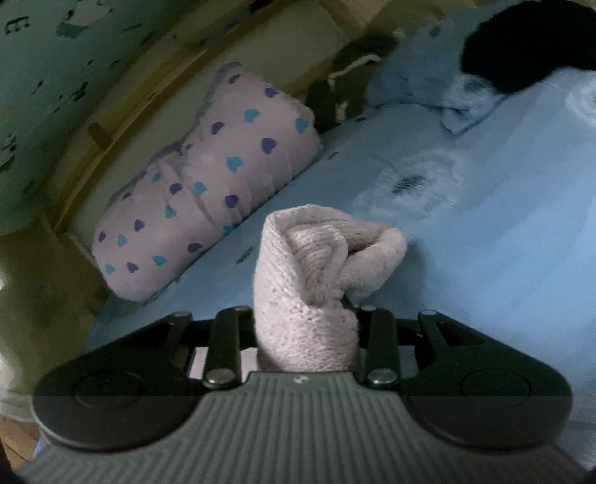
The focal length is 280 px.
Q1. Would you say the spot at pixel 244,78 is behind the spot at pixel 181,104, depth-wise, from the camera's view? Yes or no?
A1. No

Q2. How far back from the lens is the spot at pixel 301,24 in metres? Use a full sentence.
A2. Measured from the camera, the spot at pixel 301,24 is 1.088 metres away.

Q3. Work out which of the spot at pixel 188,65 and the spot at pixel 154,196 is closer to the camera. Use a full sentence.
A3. Of the two, the spot at pixel 188,65 and the spot at pixel 154,196, the one nearest the camera is the spot at pixel 154,196.

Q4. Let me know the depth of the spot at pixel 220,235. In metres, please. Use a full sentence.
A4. From the lens, the spot at pixel 220,235 is about 0.801 metres away.

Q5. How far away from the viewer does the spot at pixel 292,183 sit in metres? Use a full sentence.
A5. The camera is separated from the spot at pixel 292,183 by 0.777 metres.

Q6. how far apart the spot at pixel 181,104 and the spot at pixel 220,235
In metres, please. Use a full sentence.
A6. The spot at pixel 181,104 and the spot at pixel 220,235 sit about 0.805 metres from each other.

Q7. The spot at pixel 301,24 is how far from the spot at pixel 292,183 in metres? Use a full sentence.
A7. As the crow flies, the spot at pixel 292,183 to the spot at pixel 301,24 is 0.935 metres.

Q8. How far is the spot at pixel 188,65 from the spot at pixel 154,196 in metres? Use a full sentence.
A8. The real-world distance between the spot at pixel 188,65 and the spot at pixel 154,196 is approximately 0.671 metres.

